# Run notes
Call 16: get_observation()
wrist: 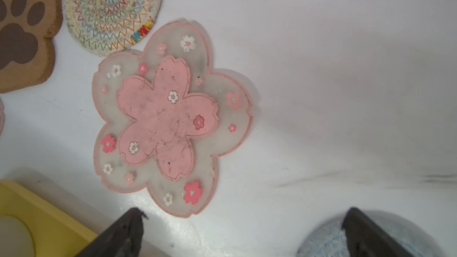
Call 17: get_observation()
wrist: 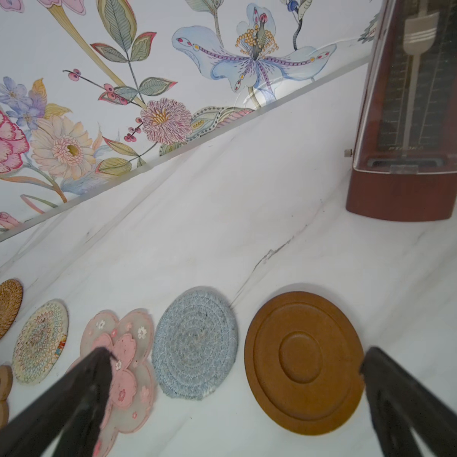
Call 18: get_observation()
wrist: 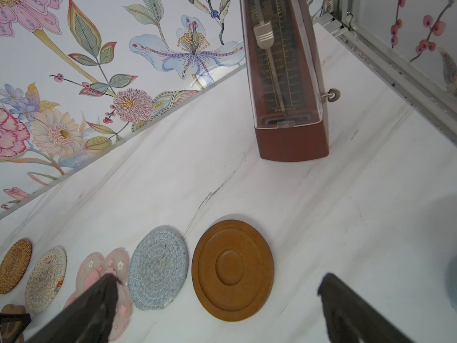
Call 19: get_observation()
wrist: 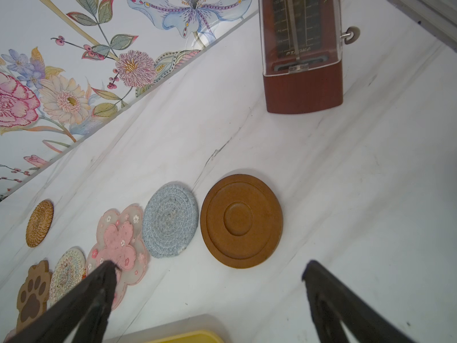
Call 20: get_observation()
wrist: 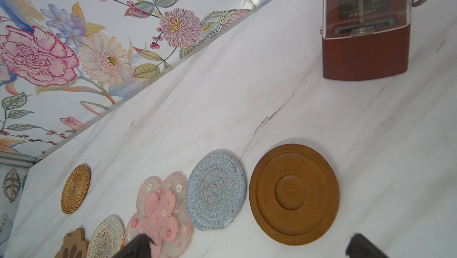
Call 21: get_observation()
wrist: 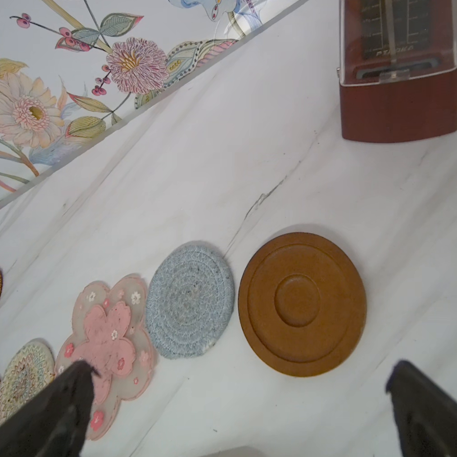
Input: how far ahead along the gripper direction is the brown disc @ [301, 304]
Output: 12.9 cm
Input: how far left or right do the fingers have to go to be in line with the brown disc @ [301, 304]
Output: right by 5.7 cm
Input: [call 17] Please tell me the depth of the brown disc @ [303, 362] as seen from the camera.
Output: 23.4 cm
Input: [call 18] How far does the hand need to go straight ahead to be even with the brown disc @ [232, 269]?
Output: 11.7 cm
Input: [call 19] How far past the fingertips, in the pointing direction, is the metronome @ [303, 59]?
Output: 16.8 cm
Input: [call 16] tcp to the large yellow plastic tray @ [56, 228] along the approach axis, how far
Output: 6.4 cm
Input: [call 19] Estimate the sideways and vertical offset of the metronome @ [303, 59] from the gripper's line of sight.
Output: right by 10.6 cm, then up by 8.8 cm
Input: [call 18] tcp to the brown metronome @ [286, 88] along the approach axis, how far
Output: 16.8 cm
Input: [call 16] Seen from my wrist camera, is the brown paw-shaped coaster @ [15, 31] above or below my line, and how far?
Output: up by 5.4 cm
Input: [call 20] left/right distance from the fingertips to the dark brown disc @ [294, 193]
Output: right by 6.0 cm
